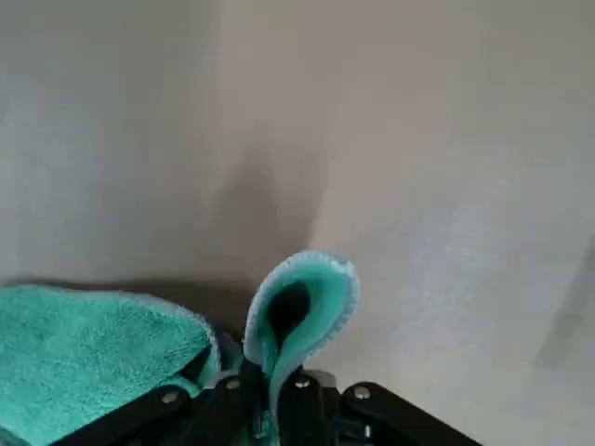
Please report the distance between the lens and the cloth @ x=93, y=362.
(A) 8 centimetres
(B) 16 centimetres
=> (B)
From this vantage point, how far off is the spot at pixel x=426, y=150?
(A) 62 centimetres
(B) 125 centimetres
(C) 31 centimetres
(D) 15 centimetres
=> (D)
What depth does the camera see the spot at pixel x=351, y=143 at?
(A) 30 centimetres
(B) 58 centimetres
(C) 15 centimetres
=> (C)
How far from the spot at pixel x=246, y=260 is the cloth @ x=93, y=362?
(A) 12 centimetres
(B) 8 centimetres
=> (B)
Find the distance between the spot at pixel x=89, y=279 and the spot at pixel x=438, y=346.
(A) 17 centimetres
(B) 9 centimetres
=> (A)
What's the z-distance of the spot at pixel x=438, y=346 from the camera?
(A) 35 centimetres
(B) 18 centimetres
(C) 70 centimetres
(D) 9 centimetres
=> (B)
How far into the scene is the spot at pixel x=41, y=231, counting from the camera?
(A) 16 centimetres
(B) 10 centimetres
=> (A)
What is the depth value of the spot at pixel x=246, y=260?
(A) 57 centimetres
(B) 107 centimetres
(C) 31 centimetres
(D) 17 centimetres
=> (D)
